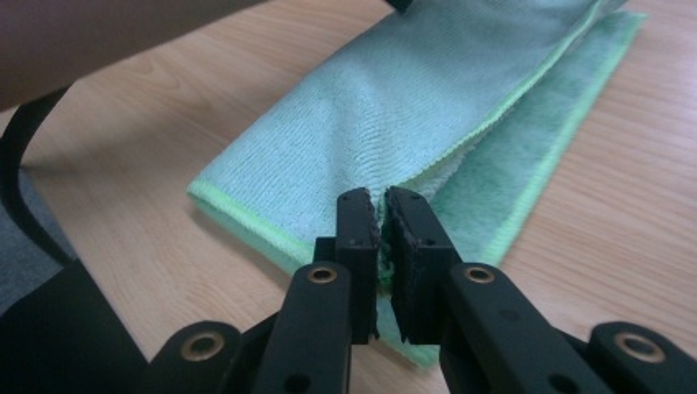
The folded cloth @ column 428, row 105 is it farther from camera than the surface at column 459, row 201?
yes

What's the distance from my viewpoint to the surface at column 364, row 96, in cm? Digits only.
16.2

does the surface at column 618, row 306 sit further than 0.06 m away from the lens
yes

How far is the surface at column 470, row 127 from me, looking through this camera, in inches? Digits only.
6.2

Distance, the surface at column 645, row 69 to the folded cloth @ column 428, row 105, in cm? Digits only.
12.3

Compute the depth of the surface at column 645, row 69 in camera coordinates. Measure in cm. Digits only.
18.7

